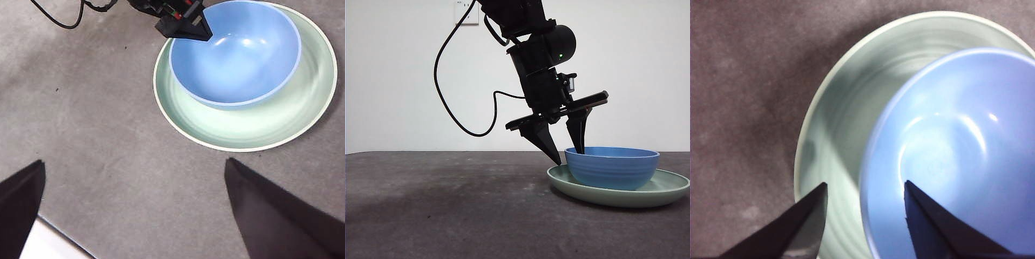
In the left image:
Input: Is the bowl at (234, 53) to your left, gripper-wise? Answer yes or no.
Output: no
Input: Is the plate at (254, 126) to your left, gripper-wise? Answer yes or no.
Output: no
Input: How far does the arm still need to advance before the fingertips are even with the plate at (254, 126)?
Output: 204 mm
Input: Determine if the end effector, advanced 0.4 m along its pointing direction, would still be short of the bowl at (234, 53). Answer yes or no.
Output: no
